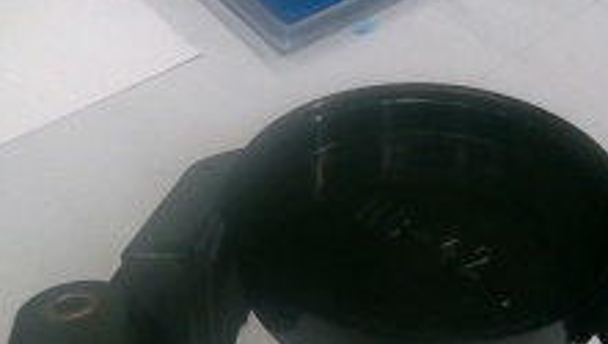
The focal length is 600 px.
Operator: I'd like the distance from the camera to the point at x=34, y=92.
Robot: The point at x=34, y=92 lies at roughly 19.5 centimetres from the camera.
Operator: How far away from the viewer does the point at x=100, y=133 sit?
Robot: From where the picture was taken, the point at x=100, y=133 is about 18.9 centimetres away.
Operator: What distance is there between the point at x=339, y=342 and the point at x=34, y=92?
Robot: The point at x=339, y=342 and the point at x=34, y=92 sit about 15.4 centimetres from each other.
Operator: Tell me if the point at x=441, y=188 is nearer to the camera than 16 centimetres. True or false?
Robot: true
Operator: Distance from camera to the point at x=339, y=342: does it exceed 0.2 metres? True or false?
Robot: false
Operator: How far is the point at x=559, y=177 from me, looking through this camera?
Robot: In this image, the depth of the point at x=559, y=177 is roughly 10.6 centimetres.
